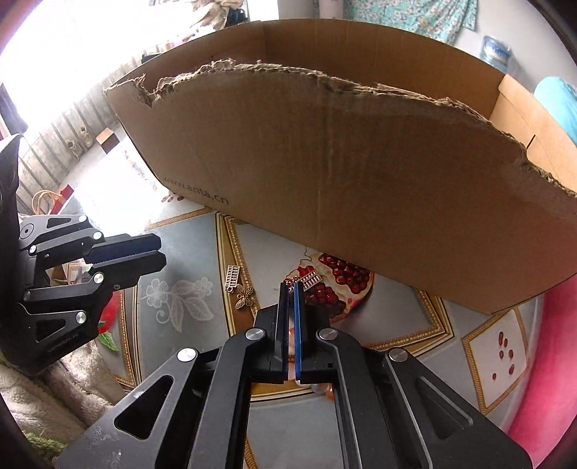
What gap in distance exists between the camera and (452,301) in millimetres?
116

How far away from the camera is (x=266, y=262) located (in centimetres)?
14.2

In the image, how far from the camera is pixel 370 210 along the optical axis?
8.5cm

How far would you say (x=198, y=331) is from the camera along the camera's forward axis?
0.121 m

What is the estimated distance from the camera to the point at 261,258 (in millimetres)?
143

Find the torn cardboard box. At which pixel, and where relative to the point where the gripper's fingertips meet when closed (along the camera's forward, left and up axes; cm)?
(361, 173), offset (-5.8, -2.1, 5.8)

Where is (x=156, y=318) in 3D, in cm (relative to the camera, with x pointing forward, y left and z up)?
(12.6, 9.7, -5.6)

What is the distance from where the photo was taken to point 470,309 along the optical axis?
11.2 centimetres

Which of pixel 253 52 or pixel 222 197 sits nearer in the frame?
pixel 222 197

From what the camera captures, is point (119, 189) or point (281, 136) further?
point (119, 189)

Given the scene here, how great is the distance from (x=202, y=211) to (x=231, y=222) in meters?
0.031

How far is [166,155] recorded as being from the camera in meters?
0.121

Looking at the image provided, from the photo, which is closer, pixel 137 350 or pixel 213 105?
pixel 213 105

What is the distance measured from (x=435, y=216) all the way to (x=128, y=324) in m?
0.198

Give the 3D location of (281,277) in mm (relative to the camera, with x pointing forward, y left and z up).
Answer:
(136, 8, -25)

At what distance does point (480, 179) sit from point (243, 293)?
0.431ft

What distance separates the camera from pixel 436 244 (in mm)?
81

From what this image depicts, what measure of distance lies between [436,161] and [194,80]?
8.5 cm

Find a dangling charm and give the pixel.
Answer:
[290,280]
